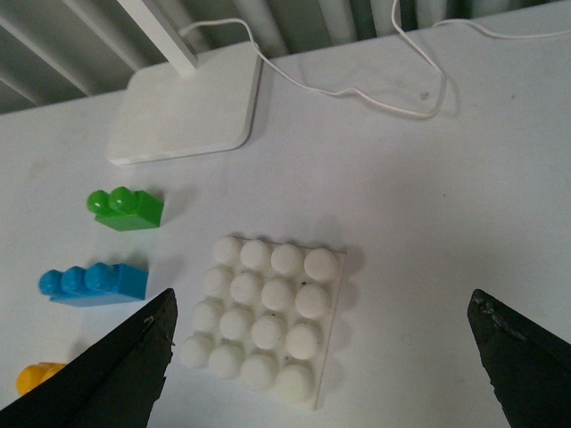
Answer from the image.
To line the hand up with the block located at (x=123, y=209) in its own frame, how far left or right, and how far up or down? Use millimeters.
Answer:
178 left; 108 down
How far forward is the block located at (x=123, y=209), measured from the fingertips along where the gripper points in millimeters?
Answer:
248
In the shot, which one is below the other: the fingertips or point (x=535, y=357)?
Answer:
point (x=535, y=357)
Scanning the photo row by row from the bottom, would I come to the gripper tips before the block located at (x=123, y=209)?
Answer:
yes
